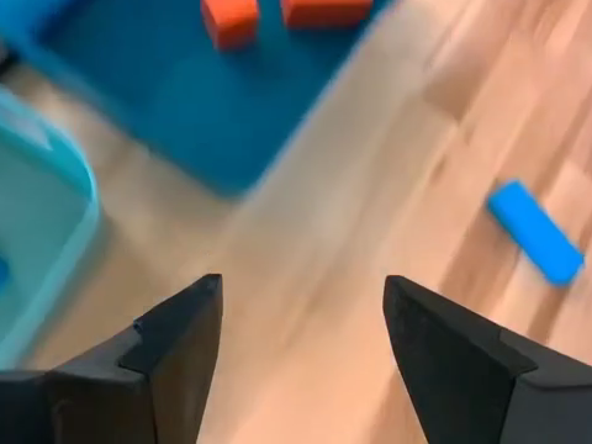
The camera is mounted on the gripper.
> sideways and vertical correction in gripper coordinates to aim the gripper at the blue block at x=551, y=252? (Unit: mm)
right: 185 mm, down: 57 mm
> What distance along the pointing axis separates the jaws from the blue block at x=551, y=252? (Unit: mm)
~160 mm
